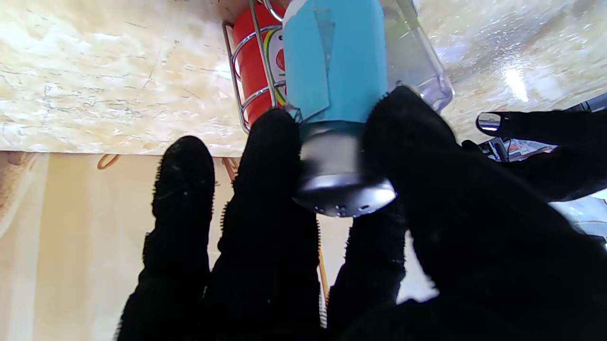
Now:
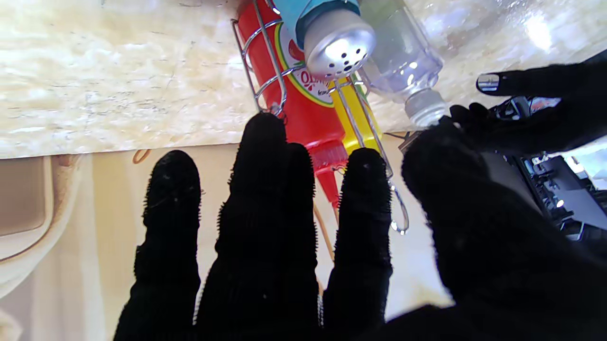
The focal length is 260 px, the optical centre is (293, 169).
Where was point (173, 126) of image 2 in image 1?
[148, 132]
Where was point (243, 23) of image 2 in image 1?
[239, 28]
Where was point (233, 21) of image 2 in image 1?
[225, 23]
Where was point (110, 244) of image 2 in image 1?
[52, 261]
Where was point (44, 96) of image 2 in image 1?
out of view
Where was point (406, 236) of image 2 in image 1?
hidden
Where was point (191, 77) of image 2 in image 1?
[171, 81]
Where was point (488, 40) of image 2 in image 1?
[482, 79]
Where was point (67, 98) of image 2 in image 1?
[21, 87]
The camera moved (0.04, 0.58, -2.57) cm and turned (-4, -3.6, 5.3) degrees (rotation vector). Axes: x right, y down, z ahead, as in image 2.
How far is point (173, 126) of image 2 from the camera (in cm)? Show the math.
Match in image 1: (148, 132)
Lens distortion: small
With the camera's turn undone = (148, 132) rotated by (4, 3.6, -5.3) degrees = (164, 127)
Shift in x = 164 − 173 = -9 px, too small to triangulate
Estimated depth ≈ 33.7 cm
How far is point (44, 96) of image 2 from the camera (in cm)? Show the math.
Match in image 1: out of view, so can't triangulate
Estimated depth ≈ 22.3 cm
